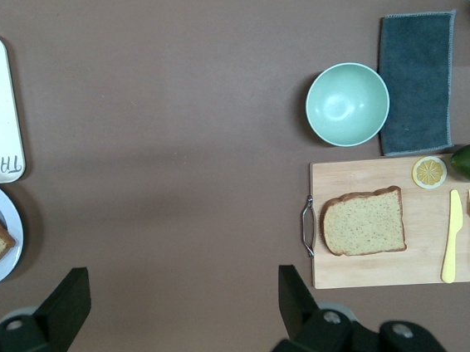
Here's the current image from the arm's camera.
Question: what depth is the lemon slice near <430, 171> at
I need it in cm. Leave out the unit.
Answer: 56.3

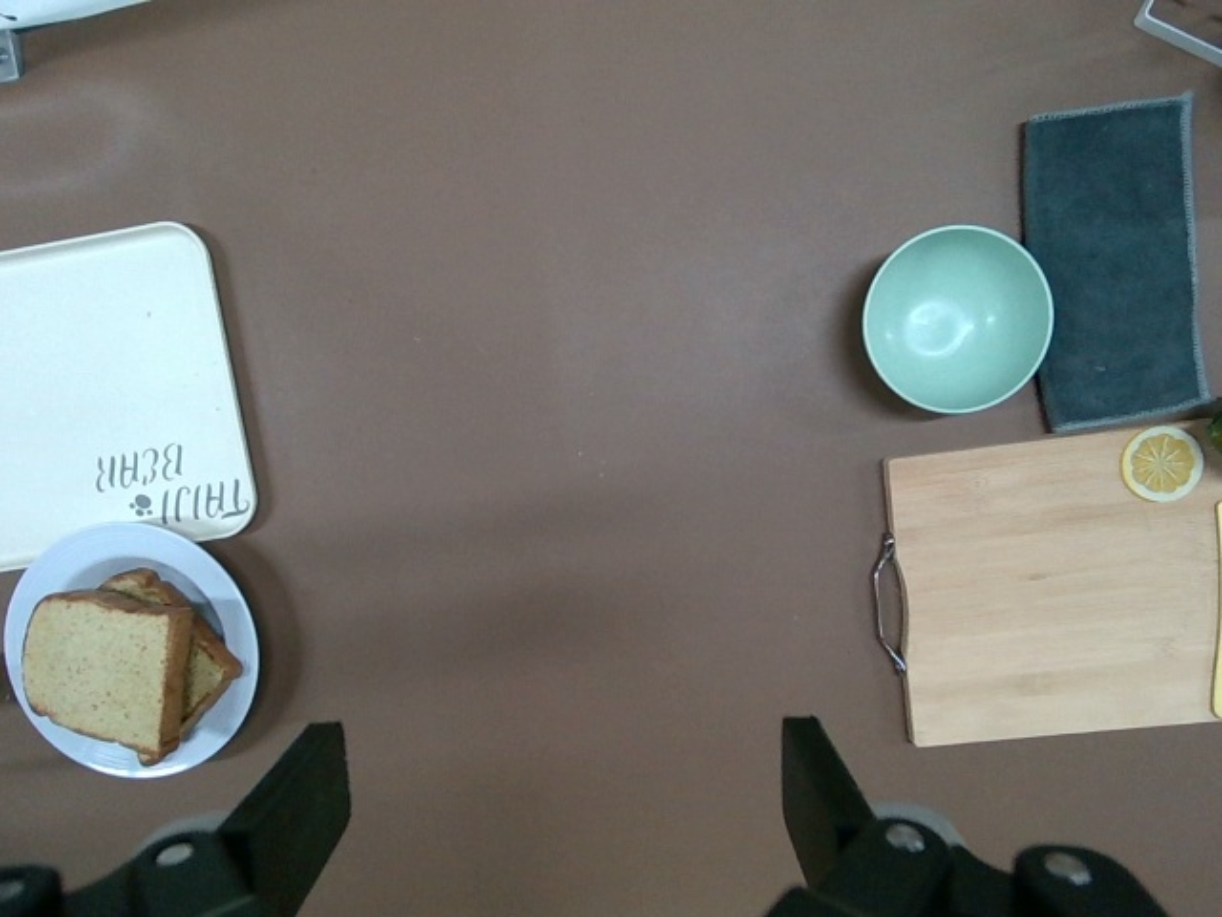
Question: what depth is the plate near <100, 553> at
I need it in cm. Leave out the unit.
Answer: 60.8

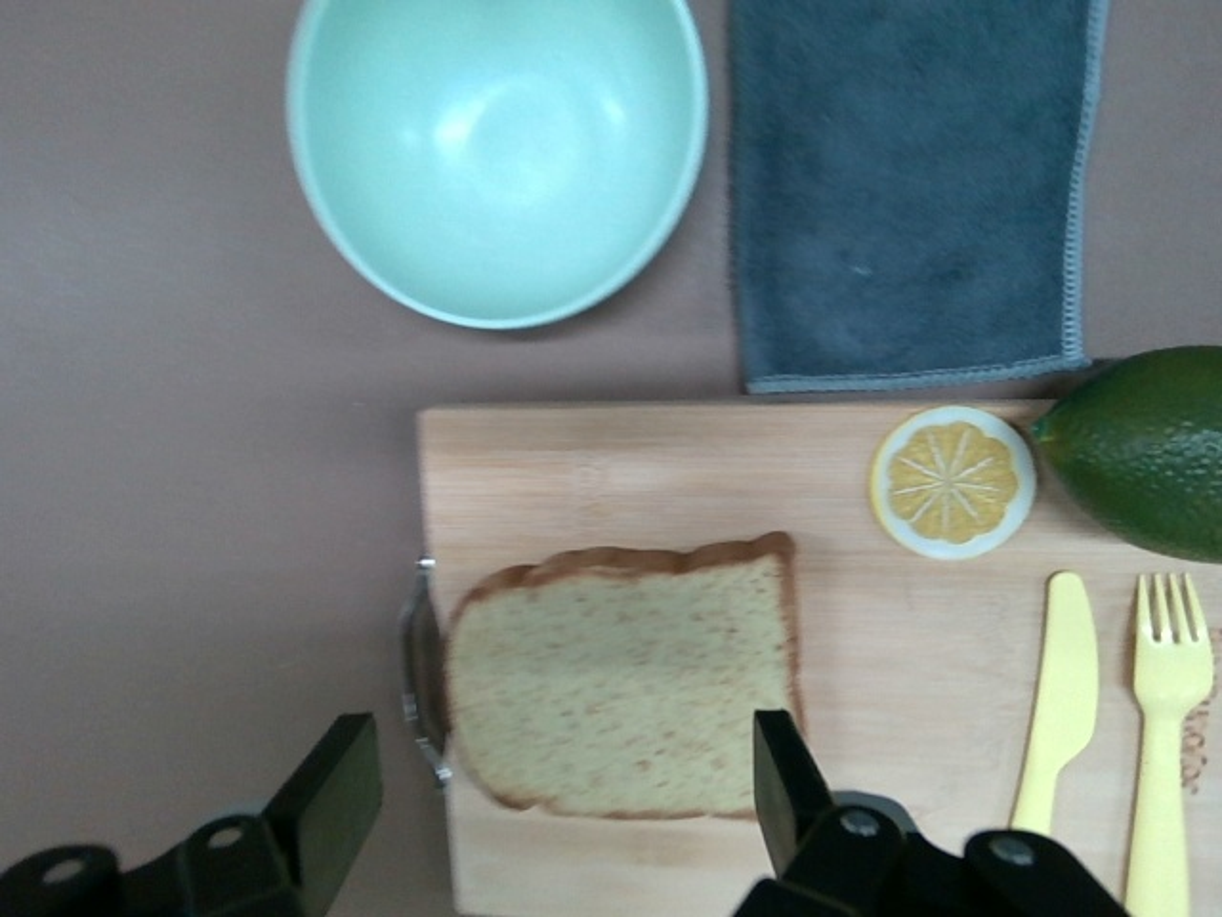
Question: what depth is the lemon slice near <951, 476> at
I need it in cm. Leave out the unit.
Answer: 27.3

